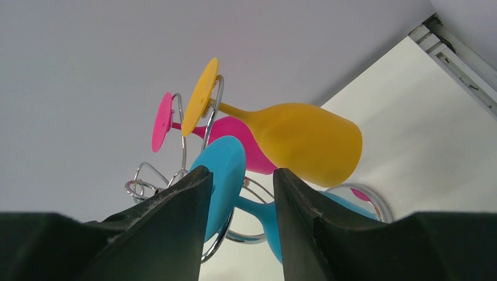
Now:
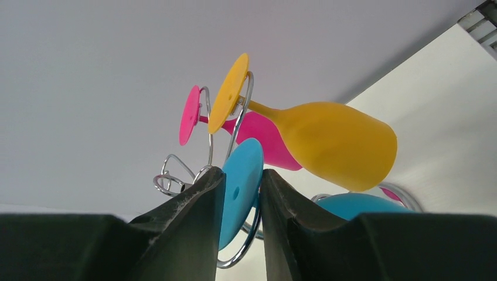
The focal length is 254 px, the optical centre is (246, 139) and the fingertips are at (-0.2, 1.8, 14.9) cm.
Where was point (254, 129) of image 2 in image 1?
[227, 131]
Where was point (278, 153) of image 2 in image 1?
[250, 155]
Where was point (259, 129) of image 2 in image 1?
[231, 130]
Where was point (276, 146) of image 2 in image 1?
[248, 147]
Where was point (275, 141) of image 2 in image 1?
[247, 143]
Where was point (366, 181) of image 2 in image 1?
[334, 178]
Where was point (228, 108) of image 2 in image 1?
[200, 110]
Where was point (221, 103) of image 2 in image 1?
[194, 106]
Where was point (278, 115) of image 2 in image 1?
[249, 116]
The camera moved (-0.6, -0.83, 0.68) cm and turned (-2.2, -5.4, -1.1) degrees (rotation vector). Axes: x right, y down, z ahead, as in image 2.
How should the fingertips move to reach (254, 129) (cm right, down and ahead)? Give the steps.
Same point in image 1: (227, 131)
Lens distortion: small
Corrected for the turn = (227, 131) rotated by (2.2, 5.4, 1.1) degrees = (251, 121)
Disparity in y = 121 − 129 = -8 px, too small to triangulate
Depth by eye ≈ 32.0 cm
Right of the camera = (x − centre x) × depth ÷ focal length = (254 − 246) × 32.0 ÷ 254 = 1.0 cm
Down from the camera = (y − centre y) × depth ÷ focal length = (129 − 139) × 32.0 ÷ 254 = -1.3 cm
Offset = (right, down, depth) − fingertips = (1.0, -1.3, 32.0) − (-0.2, 1.8, 14.9) = (1.2, -3.1, 17.1) cm
Between the fingers? no
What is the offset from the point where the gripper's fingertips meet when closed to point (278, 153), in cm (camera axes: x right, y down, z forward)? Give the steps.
Same point in image 1: (250, 155)
Lens distortion: small
Corrected for the turn = (250, 155) rotated by (2.2, 5.4, 1.1) degrees = (274, 146)
Disparity in y = 146 − 153 = -7 px, too small to triangulate
Depth by eye ≈ 32.8 cm
Right of the camera = (x − centre x) × depth ÷ focal length = (278 − 246) × 32.8 ÷ 254 = 4.1 cm
Down from the camera = (y − centre y) × depth ÷ focal length = (153 − 139) × 32.8 ÷ 254 = 1.8 cm
Offset = (right, down, depth) − fingertips = (4.1, 1.8, 32.8) − (-0.2, 1.8, 14.9) = (4.3, 0.0, 17.9) cm
Between the fingers? no
